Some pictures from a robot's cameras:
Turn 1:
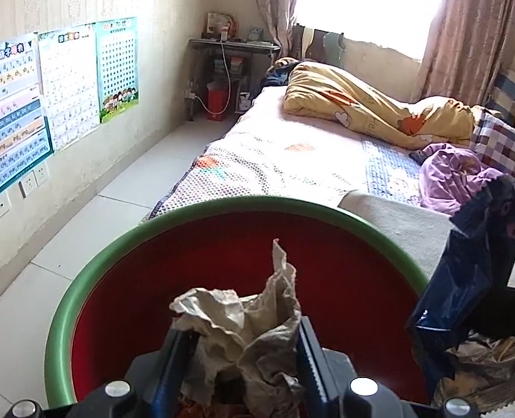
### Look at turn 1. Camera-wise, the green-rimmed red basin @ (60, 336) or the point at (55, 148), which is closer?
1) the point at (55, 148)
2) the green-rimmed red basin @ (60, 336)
2

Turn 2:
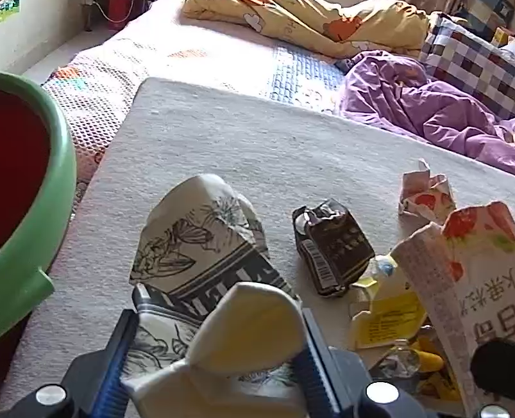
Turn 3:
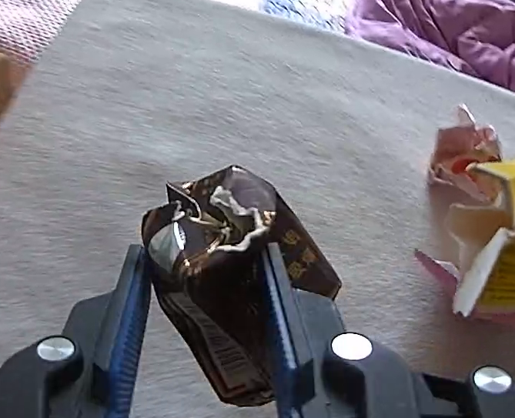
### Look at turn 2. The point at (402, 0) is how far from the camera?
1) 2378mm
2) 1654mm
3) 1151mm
1

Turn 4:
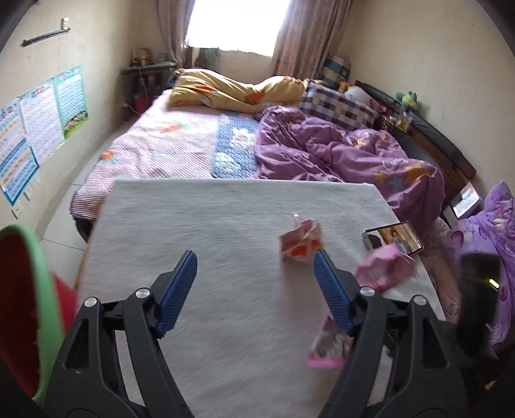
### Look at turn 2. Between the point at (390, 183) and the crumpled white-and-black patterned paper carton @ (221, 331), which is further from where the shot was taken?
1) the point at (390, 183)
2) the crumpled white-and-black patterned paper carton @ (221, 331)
1

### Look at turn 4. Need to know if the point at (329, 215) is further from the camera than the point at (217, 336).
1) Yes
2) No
1

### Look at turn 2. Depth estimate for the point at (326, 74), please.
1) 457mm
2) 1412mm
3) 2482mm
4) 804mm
2

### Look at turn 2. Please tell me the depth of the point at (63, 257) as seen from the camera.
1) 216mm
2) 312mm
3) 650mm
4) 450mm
1

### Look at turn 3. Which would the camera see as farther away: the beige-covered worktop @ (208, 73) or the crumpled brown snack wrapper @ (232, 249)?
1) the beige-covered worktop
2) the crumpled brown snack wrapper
1

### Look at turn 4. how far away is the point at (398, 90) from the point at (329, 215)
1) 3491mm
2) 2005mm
2

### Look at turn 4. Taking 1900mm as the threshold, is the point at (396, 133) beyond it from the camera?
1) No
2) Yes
1

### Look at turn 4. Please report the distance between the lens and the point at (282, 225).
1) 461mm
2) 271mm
2

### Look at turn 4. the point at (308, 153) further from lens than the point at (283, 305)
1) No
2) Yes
2

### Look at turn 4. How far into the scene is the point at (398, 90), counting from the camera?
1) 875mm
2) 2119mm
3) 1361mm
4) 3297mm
3

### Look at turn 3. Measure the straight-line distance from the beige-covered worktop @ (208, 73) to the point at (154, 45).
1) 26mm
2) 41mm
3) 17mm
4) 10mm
2

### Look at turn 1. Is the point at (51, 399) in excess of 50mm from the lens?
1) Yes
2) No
1

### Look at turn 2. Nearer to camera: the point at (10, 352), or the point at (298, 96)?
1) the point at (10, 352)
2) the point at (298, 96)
1

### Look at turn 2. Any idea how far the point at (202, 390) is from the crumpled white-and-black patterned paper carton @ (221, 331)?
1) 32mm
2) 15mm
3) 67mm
2

